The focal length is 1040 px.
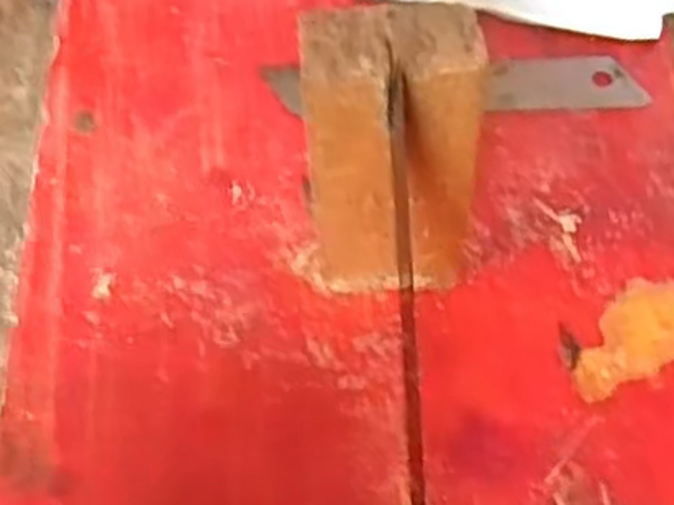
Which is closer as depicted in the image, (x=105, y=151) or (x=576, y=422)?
(x=576, y=422)

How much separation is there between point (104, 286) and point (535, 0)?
13.6 cm

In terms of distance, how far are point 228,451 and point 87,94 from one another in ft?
0.353

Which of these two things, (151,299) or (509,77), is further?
(509,77)

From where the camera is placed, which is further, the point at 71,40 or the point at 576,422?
the point at 71,40

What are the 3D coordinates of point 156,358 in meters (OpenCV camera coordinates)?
(-0.040, 0.024, 0.238)

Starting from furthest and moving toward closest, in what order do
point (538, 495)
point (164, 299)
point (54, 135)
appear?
point (54, 135), point (164, 299), point (538, 495)

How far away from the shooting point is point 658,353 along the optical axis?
23.5 cm

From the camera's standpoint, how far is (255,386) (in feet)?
0.766

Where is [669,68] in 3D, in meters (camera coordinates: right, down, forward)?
(0.090, -0.050, 0.277)

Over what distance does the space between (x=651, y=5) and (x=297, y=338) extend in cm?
13.4

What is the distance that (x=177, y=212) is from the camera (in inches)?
10.13

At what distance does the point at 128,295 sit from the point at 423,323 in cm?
6.9

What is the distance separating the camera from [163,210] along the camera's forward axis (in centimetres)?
25.8

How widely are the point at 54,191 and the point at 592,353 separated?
13.6 centimetres

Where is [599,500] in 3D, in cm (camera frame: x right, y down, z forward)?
(5.5, 5.3, 21.7)

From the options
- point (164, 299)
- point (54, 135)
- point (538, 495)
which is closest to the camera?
point (538, 495)

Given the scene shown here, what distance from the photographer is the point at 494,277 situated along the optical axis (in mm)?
245

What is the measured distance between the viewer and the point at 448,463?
0.223m

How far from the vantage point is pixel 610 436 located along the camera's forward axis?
0.736 ft

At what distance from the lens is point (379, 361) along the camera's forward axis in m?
0.236

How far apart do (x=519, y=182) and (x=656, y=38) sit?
63 mm

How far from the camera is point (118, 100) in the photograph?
0.908 feet
